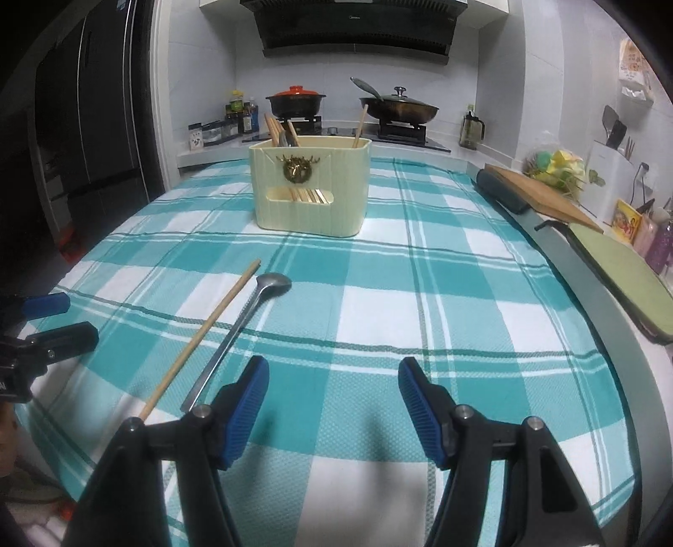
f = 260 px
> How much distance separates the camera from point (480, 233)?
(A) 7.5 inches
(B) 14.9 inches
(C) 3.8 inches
B
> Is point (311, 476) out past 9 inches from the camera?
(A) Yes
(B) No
B
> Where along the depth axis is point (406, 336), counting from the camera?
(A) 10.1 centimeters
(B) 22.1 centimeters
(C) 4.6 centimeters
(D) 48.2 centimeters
B
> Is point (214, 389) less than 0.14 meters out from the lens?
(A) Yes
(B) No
B
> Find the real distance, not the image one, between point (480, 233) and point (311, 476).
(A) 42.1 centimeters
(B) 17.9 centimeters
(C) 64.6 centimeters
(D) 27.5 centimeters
A
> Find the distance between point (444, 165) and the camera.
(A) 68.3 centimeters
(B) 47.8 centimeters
A
